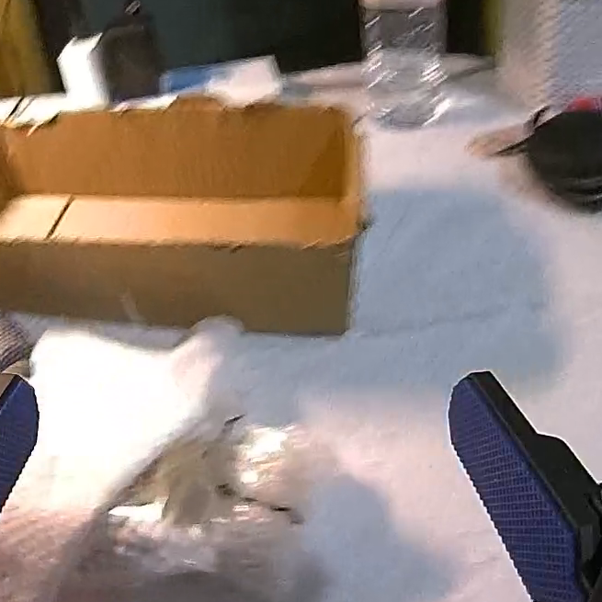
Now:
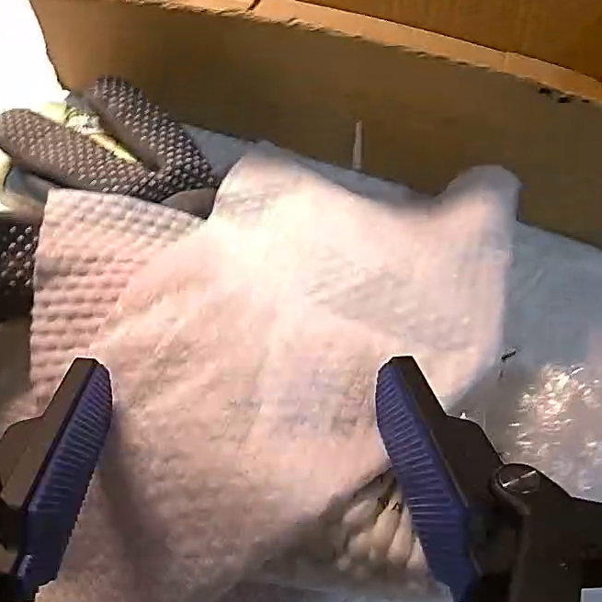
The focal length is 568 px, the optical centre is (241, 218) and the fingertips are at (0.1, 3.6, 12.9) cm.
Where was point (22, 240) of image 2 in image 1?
out of view
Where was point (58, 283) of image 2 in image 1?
out of view
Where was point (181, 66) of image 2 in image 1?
[7, 273]
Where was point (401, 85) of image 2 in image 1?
[150, 264]
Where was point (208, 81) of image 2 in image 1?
[25, 281]
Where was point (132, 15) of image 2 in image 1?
out of view
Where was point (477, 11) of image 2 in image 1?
[225, 174]
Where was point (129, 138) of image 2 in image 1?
out of view
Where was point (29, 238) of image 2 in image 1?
out of view
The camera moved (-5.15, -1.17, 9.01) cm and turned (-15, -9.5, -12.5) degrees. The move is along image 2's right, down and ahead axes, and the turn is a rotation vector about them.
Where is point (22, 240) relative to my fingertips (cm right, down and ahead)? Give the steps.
In image 1: out of view, so can't triangulate
Depth by eye ≈ 15.1 cm
Right of the camera ≈ -6.1 cm
Down from the camera ≈ 0.6 cm
Offset = (right, down, depth) − fingertips = (-6.1, 0.6, 15.1) − (0.1, 3.6, 12.9) = (-6.2, -3.0, 2.2) cm
Between the fingers? no
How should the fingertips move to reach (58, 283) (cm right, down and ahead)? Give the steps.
In image 1: out of view, so can't triangulate
Depth by eye ≈ 14.3 cm
Right of the camera ≈ -4.8 cm
Down from the camera ≈ 1.7 cm
Offset = (right, down, depth) − fingertips = (-4.8, 1.7, 14.3) − (0.1, 3.6, 12.9) = (-4.9, -1.9, 1.4) cm
Between the fingers? no
